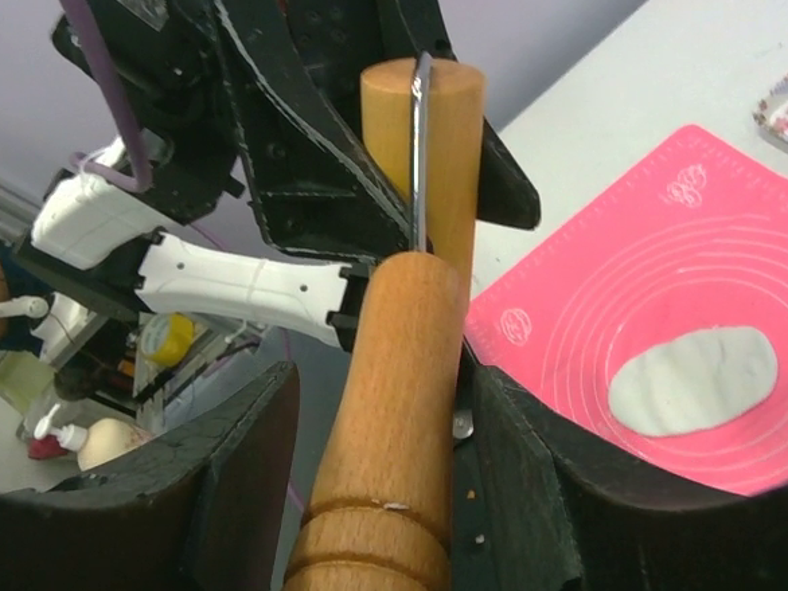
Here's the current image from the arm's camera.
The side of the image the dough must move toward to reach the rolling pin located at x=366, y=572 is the left.
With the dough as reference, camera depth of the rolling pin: closer.
